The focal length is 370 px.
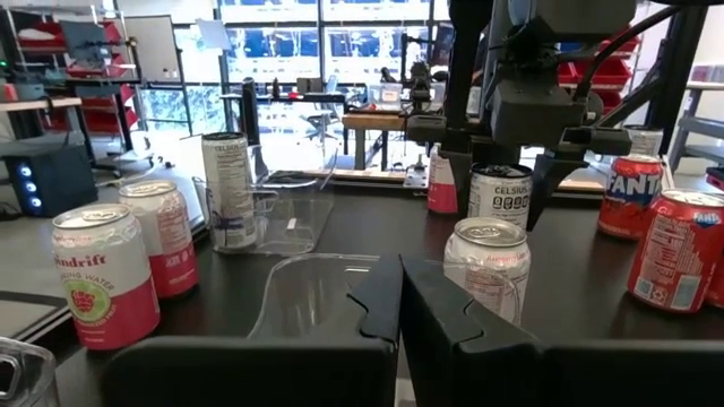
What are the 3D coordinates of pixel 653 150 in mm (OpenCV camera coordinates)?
(485, -96, 610)

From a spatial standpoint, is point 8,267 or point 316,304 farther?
point 8,267

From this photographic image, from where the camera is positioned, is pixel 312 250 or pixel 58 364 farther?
pixel 312 250

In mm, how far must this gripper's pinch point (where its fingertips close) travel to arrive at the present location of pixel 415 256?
427

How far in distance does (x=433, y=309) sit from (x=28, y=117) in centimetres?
500.3

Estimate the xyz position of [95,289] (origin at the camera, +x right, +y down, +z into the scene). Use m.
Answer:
(-0.240, 0.073, 0.323)

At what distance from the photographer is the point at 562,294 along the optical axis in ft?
1.445

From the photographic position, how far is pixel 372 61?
4184mm

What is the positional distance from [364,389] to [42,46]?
6128 millimetres

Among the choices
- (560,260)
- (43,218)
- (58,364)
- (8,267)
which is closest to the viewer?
(58,364)

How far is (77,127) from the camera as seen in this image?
422.4 centimetres

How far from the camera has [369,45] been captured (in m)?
4.152

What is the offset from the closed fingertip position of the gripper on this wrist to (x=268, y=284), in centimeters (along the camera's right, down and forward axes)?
(-8.4, 4.0, 17.0)

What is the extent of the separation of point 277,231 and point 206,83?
4516 millimetres

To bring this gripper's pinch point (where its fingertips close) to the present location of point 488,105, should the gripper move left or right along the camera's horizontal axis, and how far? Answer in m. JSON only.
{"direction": "right", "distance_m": 0.094}

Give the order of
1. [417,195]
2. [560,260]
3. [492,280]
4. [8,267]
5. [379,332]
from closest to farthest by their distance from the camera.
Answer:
[379,332] → [492,280] → [560,260] → [417,195] → [8,267]

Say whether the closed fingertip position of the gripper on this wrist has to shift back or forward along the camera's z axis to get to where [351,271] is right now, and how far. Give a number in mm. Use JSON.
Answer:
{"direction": "forward", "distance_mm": 204}

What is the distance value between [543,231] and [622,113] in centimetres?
29.6

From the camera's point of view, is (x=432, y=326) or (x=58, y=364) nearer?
(x=432, y=326)

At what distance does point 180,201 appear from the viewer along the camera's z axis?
422mm

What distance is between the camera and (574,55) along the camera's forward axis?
265 mm

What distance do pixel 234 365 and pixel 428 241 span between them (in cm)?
55.6

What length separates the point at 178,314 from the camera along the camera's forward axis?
0.402 meters

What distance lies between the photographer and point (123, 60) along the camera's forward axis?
438.2 cm

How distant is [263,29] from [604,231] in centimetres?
453.6

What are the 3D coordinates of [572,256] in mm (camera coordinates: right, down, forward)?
(305, 71, 535)

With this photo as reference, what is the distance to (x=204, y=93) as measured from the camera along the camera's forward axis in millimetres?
4496
